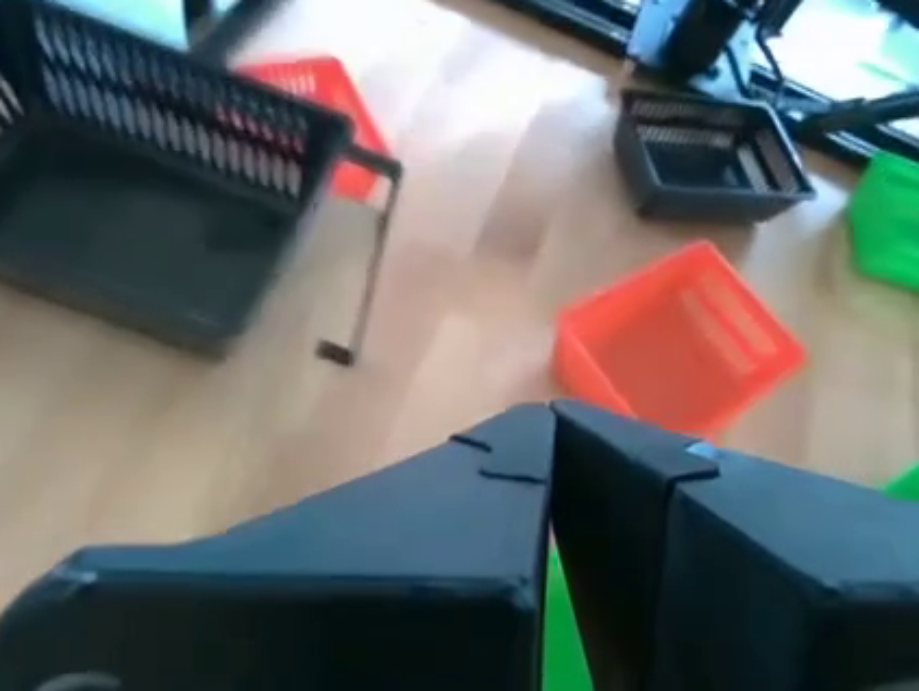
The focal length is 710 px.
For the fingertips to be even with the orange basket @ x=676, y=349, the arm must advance 39.4cm.
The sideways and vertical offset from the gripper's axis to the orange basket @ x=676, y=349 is 14.0cm to the right and 15.8cm down.
